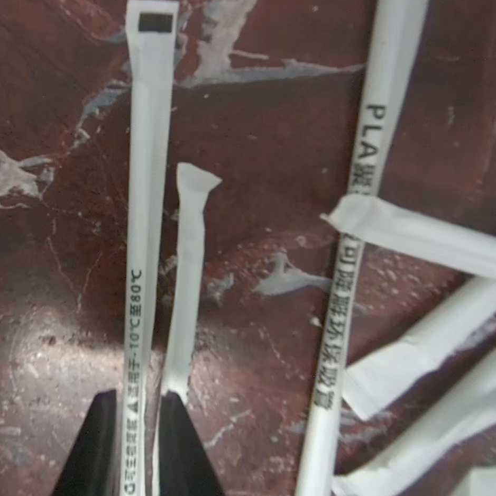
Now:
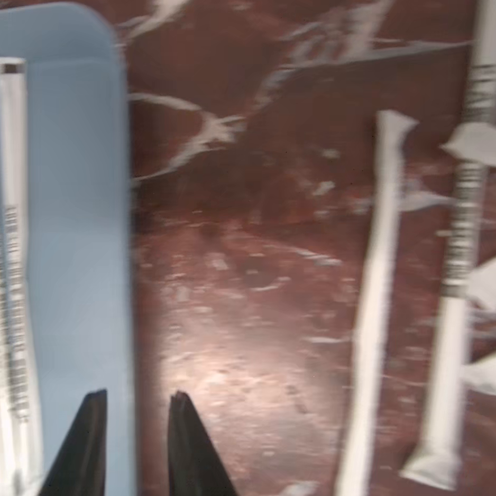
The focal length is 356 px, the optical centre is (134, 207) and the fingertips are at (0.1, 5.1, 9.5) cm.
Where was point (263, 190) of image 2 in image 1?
[87, 267]
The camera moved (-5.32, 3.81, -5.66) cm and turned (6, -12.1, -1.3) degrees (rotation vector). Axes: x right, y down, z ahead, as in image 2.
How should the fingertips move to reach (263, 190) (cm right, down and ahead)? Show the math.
Match in image 1: (87, 267)
Lens distortion: small
Corrected for the turn = (87, 267) rotated by (-6, 12.1, 1.3) degrees = (161, 306)
Parallax in y = 306 − 190 = 116 px
Pixels from centre = 306 − 207 = 99 px
Depth = (focal length × move down − pixels from centre × move ahead) / parallax = (356 × 3.81 − 99 × (-5.66)) / 116 = (1356.36 − (-560.34)) / 116 = 1916.7 / 116 = 16.5 cm
Right of the camera = (x − centre x) × depth / focal length = (263 − 134) × 16.5 / 356 = 6.0 cm
Down from the camera = (y − centre y) × depth / focal length = (190 − 207) × 16.5 / 356 = -0.8 cm
From the fingertips = (right, down, depth) − fingertips = (6.0, -0.8, 16.5) − (0.1, 5.1, 9.5) = (5.9, -5.9, 7.0) cm
Would the fingertips close on that exact spot? no
